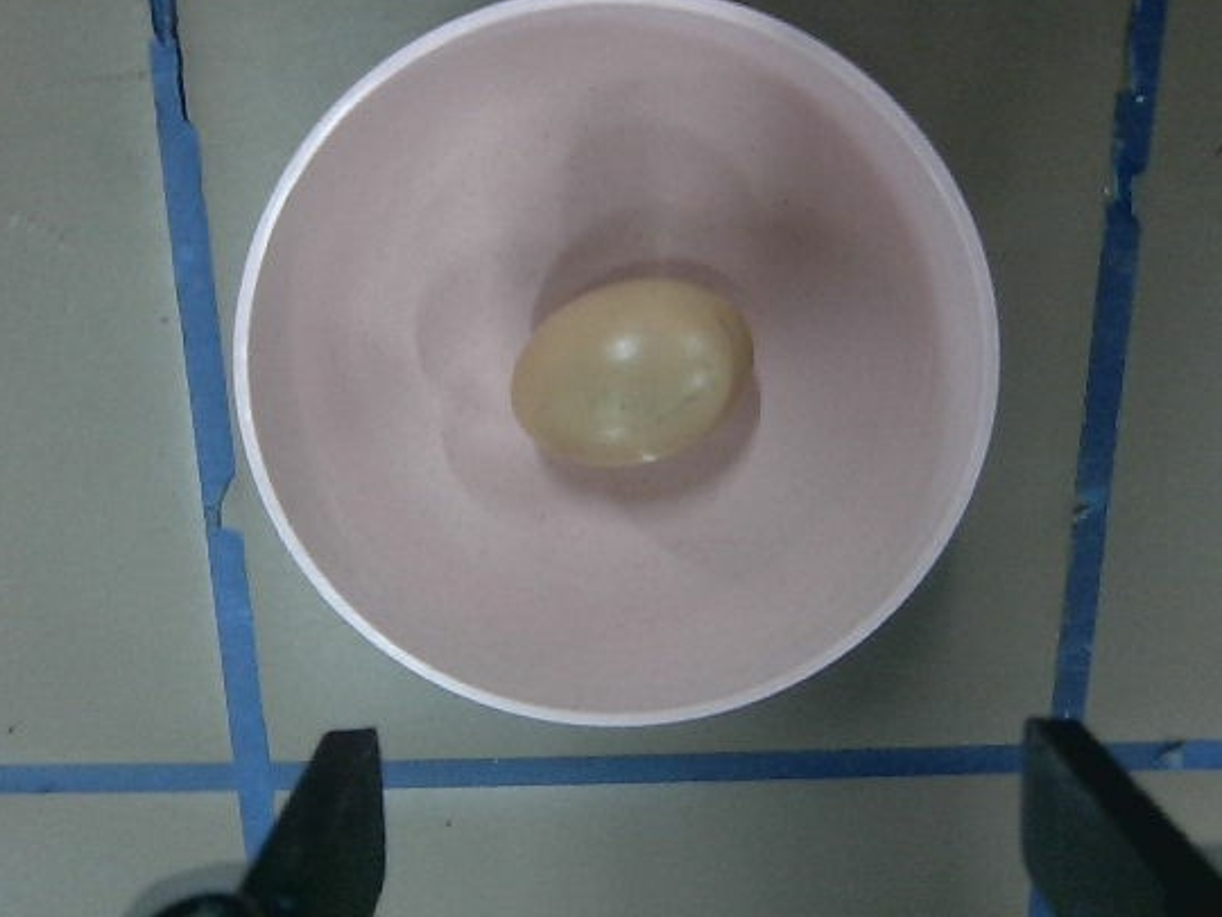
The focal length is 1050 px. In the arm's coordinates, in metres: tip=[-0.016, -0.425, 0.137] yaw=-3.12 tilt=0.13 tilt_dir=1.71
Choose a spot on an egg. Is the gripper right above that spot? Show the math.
Egg: pixel (634, 372)
Where the gripper would land: (655, 492)
Error right in the image ≈ -0.006 m
Error up in the image ≈ 0.038 m
Image right, in the arm's axes = (cos(yaw), sin(yaw)) = (cos(-3.12), sin(-3.12)) = (-1.000, -0.022)
Image up, in the arm's axes = (-sin(yaw), cos(yaw)) = (0.022, -1.000)
Move = error right × image right + error up × image up = -0.006 × (-1.000, -0.022) + 0.038 × (0.022, -1.000) = (0.007, -0.038) m
Goal = tip + move = (-0.016, -0.425) + (0.007, -0.038) = (-0.009, -0.463) m
Distance to move = √(0.007² + (-0.038)²) = 0.039 m
Lined up (within 0.02 m)? 0.039 ≥ 0.02, so no
